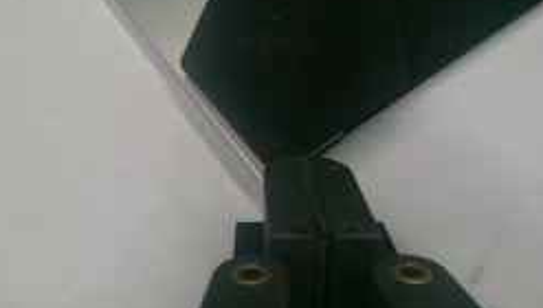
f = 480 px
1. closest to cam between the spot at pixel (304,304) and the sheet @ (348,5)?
spot at pixel (304,304)
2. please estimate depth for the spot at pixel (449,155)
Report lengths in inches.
5.5
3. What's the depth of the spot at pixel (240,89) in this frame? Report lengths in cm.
15.0
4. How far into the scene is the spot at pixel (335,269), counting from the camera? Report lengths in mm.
73
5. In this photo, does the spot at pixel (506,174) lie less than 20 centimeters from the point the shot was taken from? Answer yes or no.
Yes
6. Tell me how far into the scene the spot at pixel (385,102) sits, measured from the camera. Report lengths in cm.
14.7
